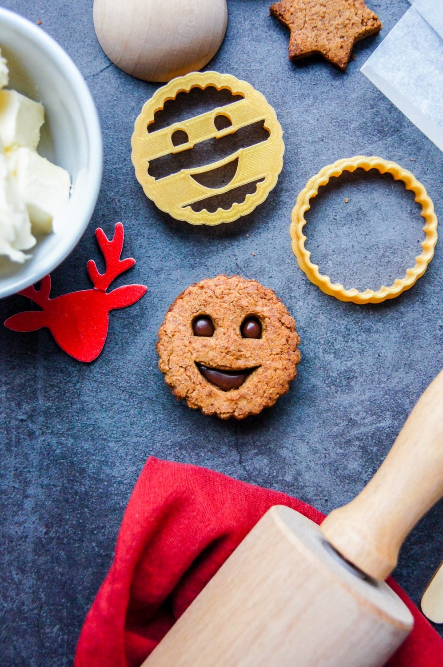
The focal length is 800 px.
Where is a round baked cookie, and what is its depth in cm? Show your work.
Location: (228, 346)
Edges: (182, 293), (275, 401)
Size in the image = √((275 - 182)² + (401 - 293)²) = 143 px
Real size ≈ 5.8 cm
Depth = focal length · real size / size in the image = 800 · 5.8 / 143 = 32.4 cm
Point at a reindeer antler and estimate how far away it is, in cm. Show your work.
Location: (109, 259)
Edges: (101, 290), (118, 222)
Size in the image = √((118 - 101)² + (290 - 222)²) = 70 px
Real size ≈ 3.0 cm
Depth = focal length · real size / size in the image = 800 · 3.0 / 70 = 34.3 cm
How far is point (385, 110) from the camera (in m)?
0.347
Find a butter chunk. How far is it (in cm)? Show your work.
Location: (40, 188)
Edges: (24, 147), (53, 230)
Size in the image = √((53 - 24)² + (230 - 147)²) = 88 px
Real size ≈ 3.1 cm
Depth = focal length · real size / size in the image = 800 · 3.1 / 88 = 28.2 cm
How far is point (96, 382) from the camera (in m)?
0.336
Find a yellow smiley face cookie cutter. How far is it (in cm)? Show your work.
Location: (198, 133)
Edges: (139, 182), (276, 119)
Size in the image = √((276 - 139)² + (182 - 119)²) = 151 px
Real size ≈ 6.4 cm
Depth = focal length · real size / size in the image = 800 · 6.4 / 151 = 33.9 cm
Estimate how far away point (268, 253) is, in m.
0.343
